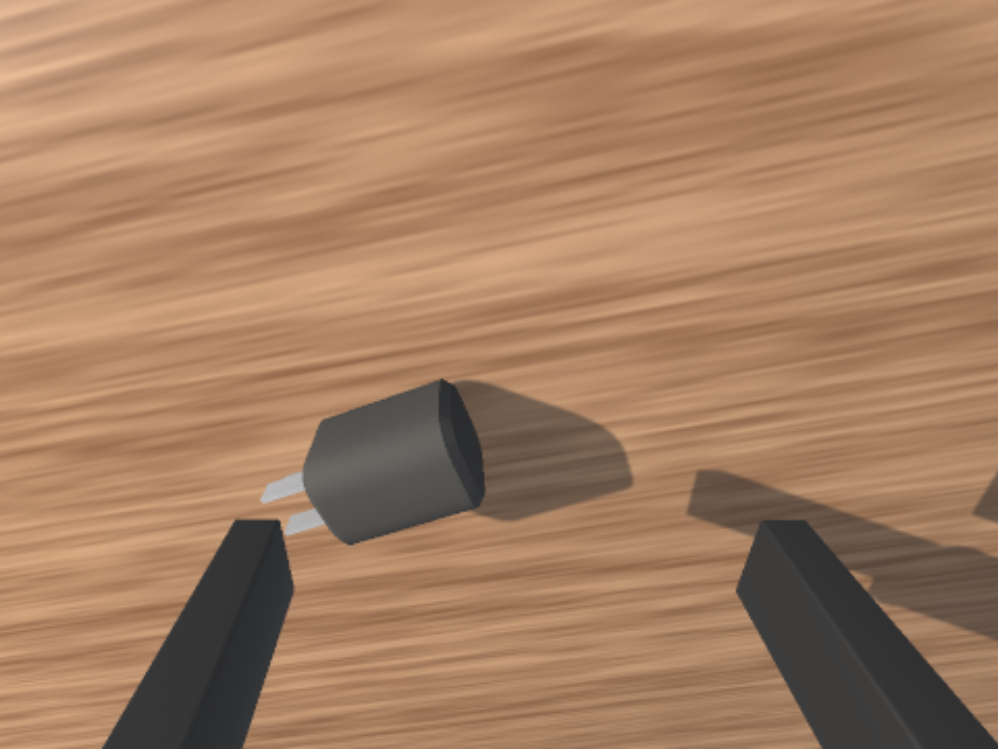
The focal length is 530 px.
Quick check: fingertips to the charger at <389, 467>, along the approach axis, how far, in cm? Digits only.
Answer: 4
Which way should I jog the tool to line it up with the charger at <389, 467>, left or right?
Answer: left
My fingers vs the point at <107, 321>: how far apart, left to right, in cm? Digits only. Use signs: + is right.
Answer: -11
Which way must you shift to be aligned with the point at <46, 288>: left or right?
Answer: left
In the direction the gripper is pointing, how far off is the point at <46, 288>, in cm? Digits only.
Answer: 7
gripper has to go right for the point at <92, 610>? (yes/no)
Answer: No.
